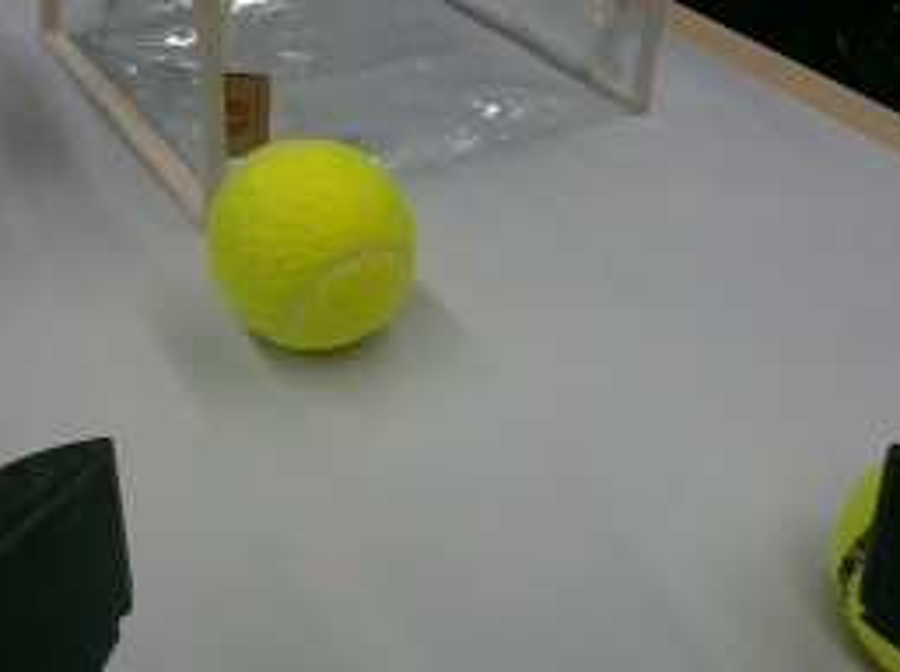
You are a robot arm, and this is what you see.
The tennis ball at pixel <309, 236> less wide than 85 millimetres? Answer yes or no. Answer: Yes
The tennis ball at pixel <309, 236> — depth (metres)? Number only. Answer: 0.216
